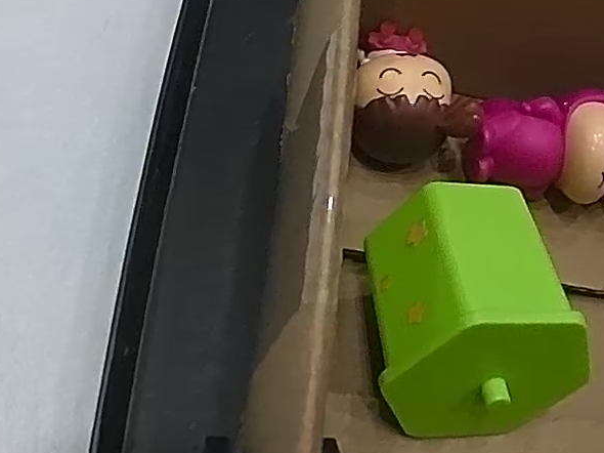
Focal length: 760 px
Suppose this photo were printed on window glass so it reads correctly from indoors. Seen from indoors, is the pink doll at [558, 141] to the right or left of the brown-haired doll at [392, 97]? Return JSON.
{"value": "right"}

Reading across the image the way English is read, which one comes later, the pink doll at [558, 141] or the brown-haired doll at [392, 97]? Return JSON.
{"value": "the pink doll"}

